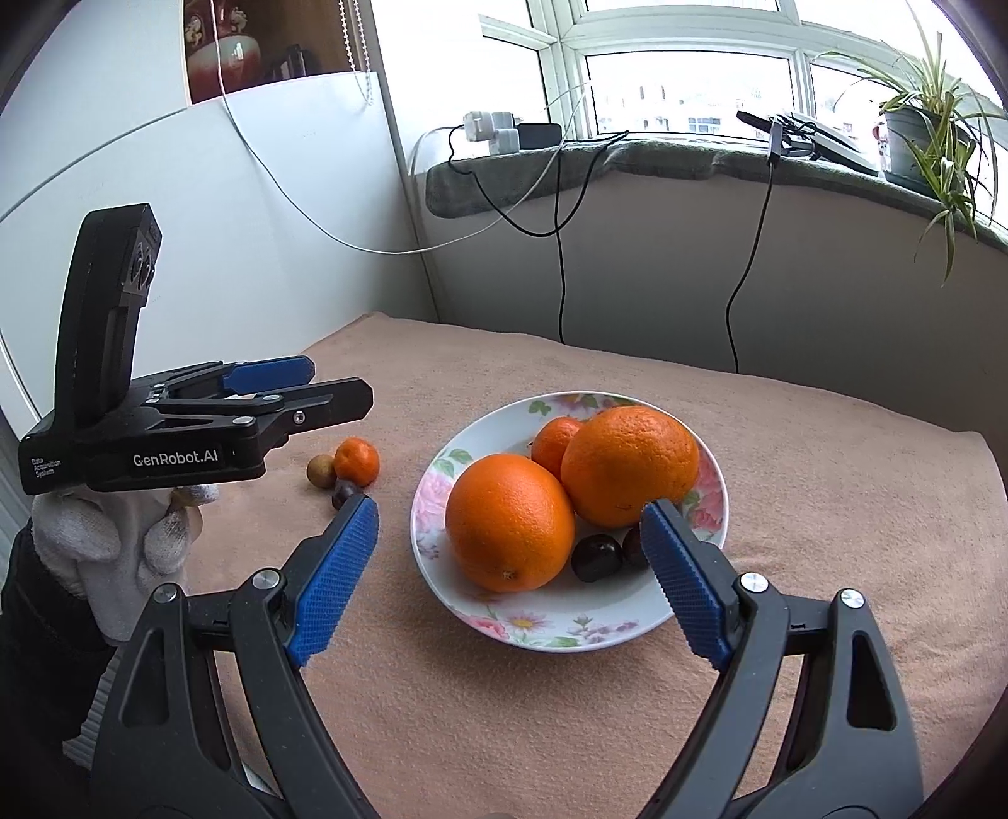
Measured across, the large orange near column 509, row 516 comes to 6.0 centimeters.
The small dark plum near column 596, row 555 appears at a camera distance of 17.9 centimeters.
